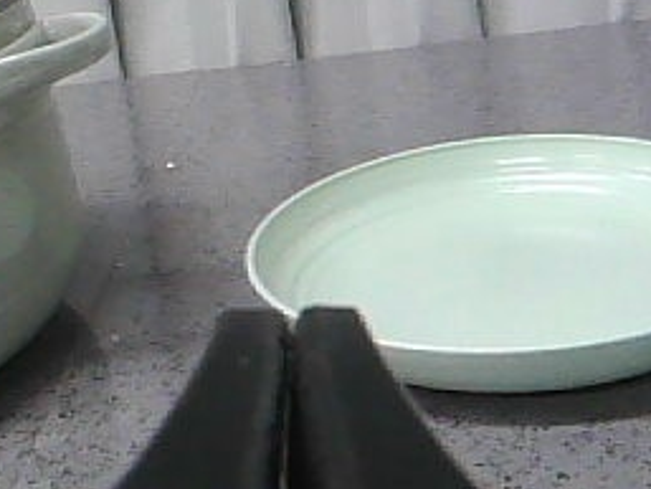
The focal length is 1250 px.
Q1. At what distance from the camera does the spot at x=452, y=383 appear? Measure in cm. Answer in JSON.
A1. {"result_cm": 40.1}

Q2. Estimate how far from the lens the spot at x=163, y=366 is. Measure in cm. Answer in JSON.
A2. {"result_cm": 46.7}

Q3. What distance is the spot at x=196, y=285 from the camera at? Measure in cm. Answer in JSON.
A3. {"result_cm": 53.0}

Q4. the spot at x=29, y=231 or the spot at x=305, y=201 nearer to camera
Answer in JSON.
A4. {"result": "spot at x=29, y=231"}

